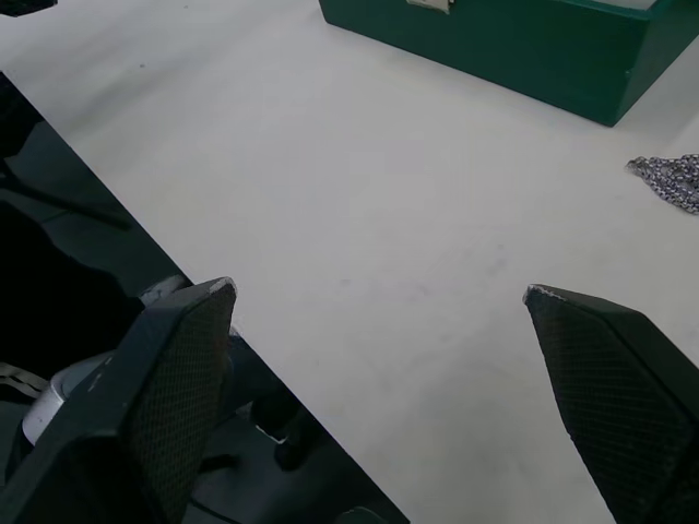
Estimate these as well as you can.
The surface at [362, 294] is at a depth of 19.3 centimetres.
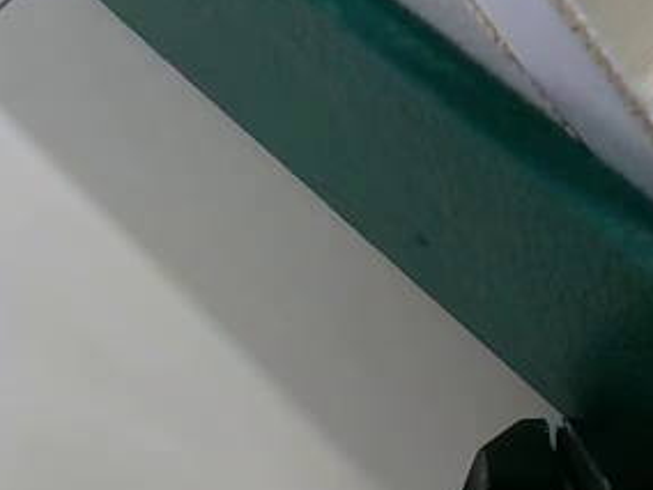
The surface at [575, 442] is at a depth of 7.5 centimetres.
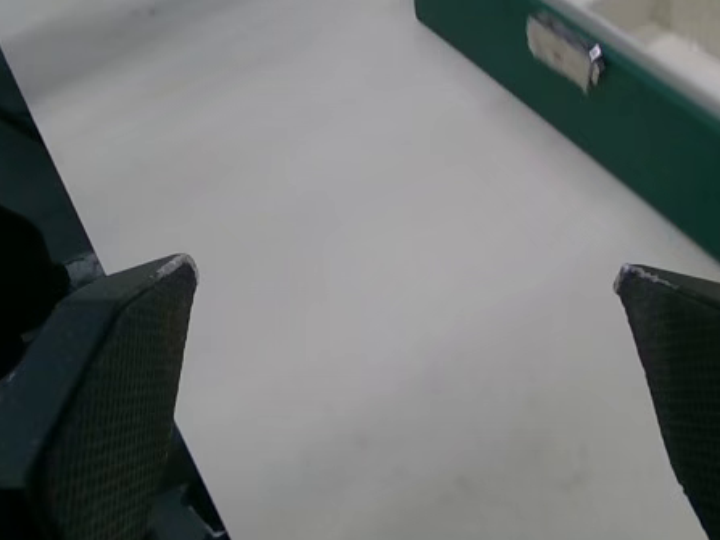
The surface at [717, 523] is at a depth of 8.0 centimetres.
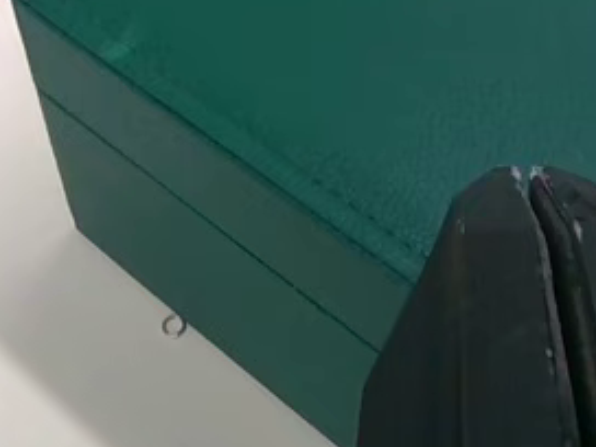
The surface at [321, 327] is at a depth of 15.2 centimetres.
